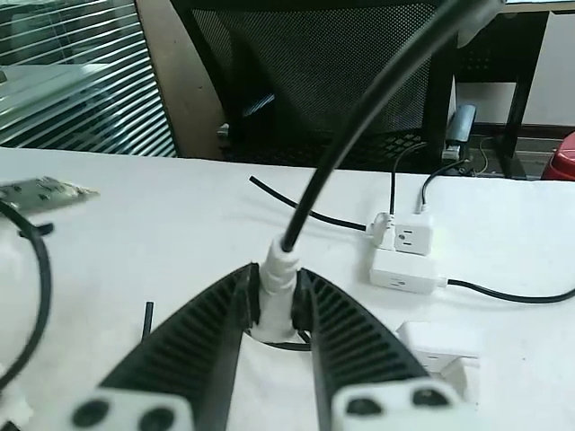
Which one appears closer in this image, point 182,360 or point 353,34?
point 182,360

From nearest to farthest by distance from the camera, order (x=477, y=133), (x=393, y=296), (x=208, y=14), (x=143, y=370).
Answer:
(x=143, y=370)
(x=393, y=296)
(x=208, y=14)
(x=477, y=133)

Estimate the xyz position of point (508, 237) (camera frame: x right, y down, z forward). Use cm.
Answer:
(18.5, 1.9, 35.5)

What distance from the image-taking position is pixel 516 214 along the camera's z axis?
0.382 metres

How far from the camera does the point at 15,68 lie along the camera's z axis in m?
0.852

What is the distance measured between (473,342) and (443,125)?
52.5cm

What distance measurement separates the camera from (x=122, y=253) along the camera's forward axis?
1.253 ft

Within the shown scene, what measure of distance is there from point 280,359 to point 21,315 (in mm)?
217

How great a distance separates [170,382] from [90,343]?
254 mm

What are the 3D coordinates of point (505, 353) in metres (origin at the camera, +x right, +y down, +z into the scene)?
(0.134, 0.088, 0.262)

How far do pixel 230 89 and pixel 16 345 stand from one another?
0.613m

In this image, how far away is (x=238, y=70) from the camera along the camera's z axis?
0.759m

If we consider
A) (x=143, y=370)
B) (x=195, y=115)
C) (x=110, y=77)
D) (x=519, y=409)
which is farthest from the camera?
(x=195, y=115)

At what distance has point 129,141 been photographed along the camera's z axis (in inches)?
43.73

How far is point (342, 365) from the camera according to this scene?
8.9 centimetres

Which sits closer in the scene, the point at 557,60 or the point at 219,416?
the point at 219,416

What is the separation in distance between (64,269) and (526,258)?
40.0 cm

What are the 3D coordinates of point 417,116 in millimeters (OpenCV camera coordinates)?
(208, -171, 697)

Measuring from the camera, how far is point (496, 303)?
29.7 centimetres

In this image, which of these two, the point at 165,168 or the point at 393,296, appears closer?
the point at 393,296

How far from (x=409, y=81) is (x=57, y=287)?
1.822ft

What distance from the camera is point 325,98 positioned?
695 mm

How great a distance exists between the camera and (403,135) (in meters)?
0.732
